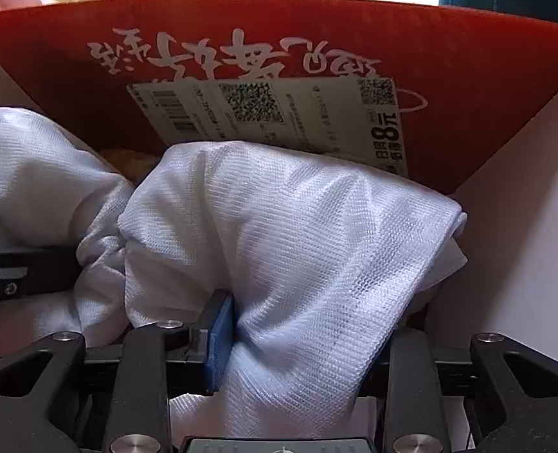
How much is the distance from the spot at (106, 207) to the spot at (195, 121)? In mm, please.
74 millimetres
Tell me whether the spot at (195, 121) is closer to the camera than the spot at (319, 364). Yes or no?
no
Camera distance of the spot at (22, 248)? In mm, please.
157 millimetres
